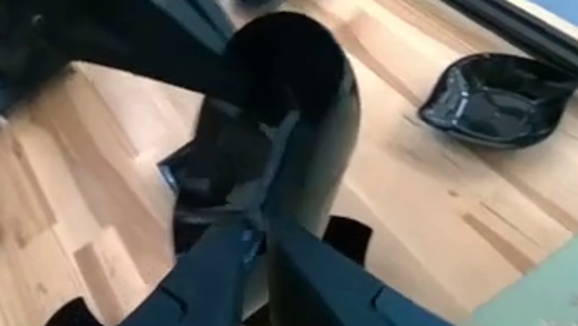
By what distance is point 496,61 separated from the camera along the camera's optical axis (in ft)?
1.451

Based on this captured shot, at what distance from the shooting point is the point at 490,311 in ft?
0.752

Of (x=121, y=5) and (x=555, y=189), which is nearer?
(x=121, y=5)

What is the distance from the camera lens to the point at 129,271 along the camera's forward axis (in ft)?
1.452

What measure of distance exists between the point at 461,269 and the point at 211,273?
343 mm

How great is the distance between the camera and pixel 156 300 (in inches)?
2.71

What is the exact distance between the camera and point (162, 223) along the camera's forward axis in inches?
18.07

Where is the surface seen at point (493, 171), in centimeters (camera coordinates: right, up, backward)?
(14.8, -0.6, -42.3)

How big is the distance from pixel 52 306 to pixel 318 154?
0.379 meters

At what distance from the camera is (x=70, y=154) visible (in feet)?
1.705

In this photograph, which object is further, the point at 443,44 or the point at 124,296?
the point at 443,44

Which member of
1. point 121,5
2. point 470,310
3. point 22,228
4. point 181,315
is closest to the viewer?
point 181,315

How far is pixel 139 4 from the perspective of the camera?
15.8cm

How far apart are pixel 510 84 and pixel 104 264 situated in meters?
0.357

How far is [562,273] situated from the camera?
232 mm

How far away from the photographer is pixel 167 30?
6.36 inches

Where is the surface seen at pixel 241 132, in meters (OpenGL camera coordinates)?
(-0.015, 0.009, -0.170)

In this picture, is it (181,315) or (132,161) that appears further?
(132,161)

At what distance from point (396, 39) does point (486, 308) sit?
32.3 cm

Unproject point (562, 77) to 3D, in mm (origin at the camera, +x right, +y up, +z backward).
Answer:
(197, 63, -424)

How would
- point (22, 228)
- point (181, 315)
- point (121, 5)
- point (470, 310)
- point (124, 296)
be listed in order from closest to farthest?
1. point (181, 315)
2. point (121, 5)
3. point (470, 310)
4. point (124, 296)
5. point (22, 228)

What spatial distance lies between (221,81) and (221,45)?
11 mm

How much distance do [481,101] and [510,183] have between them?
67mm
